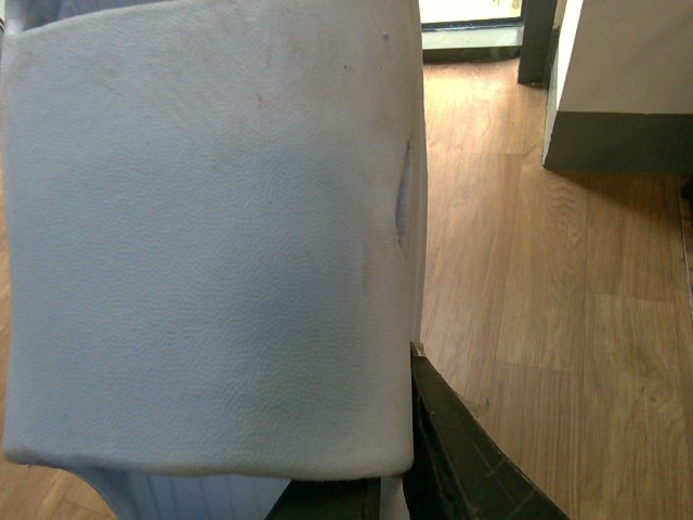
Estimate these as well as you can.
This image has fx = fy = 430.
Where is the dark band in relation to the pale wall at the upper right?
The dark band runs along the bottom of the pale wall, next to the floor.
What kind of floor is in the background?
A brown wood-look floor
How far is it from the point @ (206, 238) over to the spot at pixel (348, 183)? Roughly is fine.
22 millimetres.
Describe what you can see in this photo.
A large pale blue, leathery-looking object with greyish, scuffed edges fills much of the left side of the view. Dark gripper parts reach in from the bottom, and behind them is a wood-look floor. At the upper right there is a pale wall with a dark band along its base, next to a bright opening.
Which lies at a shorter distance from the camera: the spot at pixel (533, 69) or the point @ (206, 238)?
The point @ (206, 238).
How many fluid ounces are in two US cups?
Two US cups hold 16 US fluid ounces.
